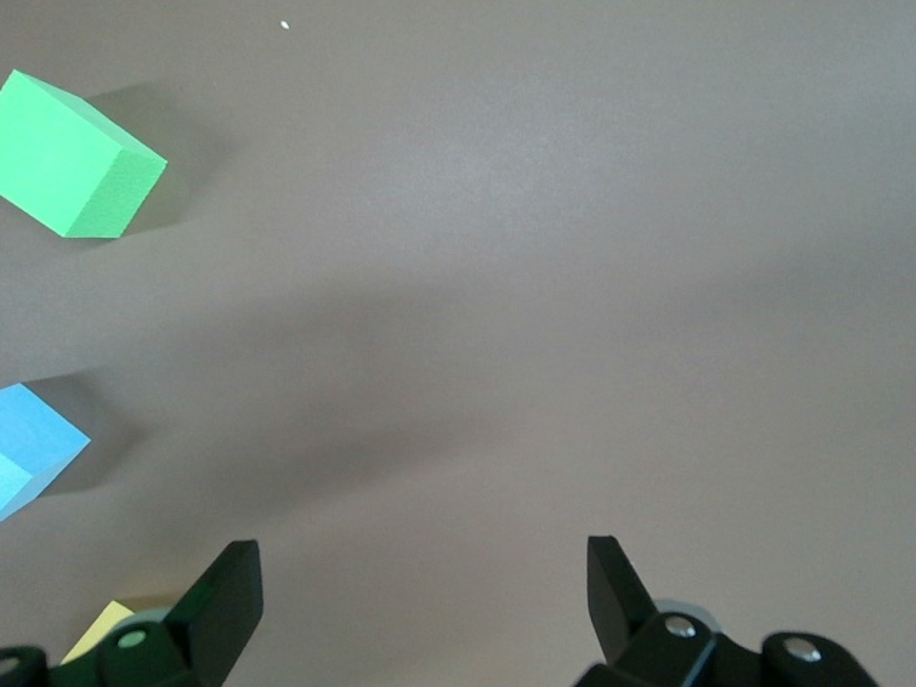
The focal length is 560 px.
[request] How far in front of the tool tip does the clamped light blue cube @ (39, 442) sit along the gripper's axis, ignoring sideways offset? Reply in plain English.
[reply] Along the gripper's pointing direction, the clamped light blue cube @ (39, 442) lies ahead of the fingertips by 18.1 centimetres.
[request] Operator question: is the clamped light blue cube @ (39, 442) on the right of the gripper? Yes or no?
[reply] No.
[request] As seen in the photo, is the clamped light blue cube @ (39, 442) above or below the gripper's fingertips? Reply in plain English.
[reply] In the photo, the clamped light blue cube @ (39, 442) is above the gripper's fingertips.
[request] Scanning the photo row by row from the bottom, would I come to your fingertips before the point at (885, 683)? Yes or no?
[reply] No.
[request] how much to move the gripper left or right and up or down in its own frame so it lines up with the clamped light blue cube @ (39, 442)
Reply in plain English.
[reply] The sideways and vertical offset from the gripper's axis to the clamped light blue cube @ (39, 442) is 25.2 centimetres to the left and 2.2 centimetres down.
